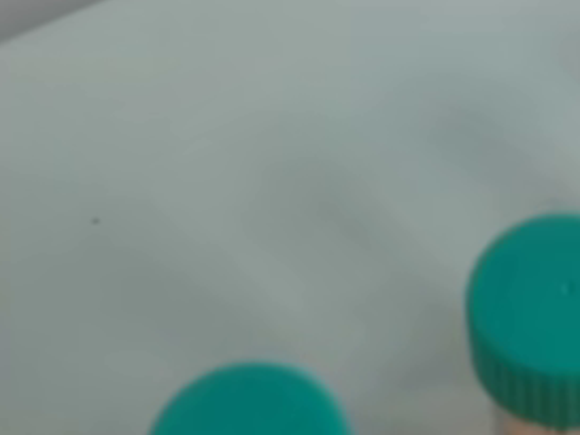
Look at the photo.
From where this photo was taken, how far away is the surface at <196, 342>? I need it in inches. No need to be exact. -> 11in from the camera.
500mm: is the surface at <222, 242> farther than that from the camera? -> No.
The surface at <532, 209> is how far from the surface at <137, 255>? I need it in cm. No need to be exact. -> 9cm
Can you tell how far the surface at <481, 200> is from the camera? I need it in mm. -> It's 308mm away.
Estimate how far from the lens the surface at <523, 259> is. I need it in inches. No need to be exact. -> Somewhere near 5in.
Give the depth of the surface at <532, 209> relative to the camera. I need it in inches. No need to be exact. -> It's 12in away.
